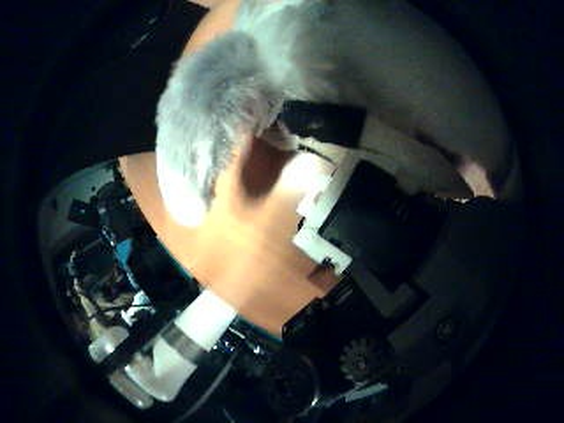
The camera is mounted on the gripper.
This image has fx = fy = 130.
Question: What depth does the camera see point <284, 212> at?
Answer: roughly 0.092 m

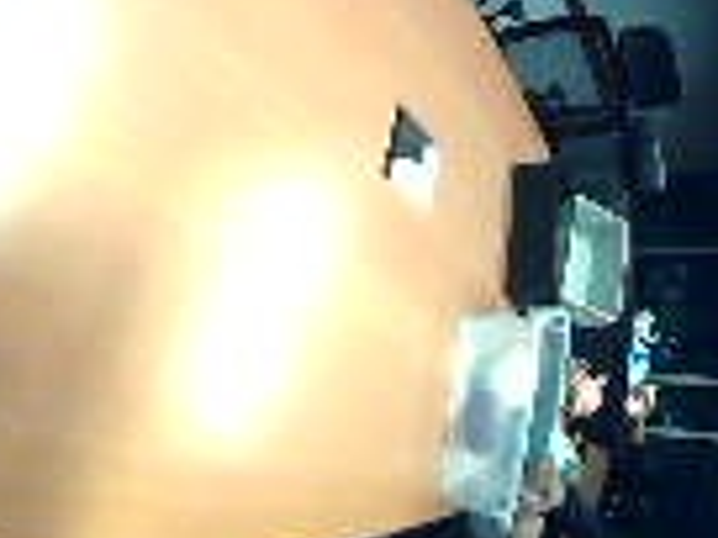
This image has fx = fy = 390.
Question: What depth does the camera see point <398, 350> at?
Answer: roughly 0.693 m

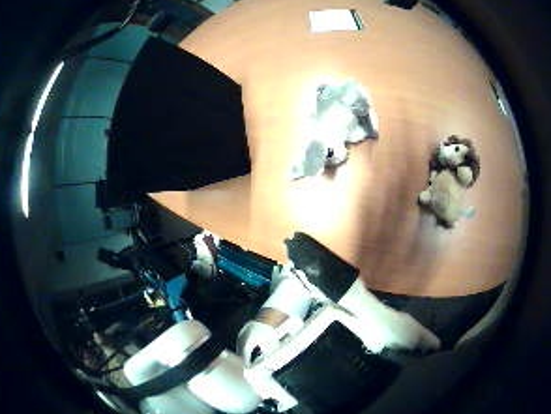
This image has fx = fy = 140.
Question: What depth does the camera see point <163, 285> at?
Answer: roughly 0.535 m

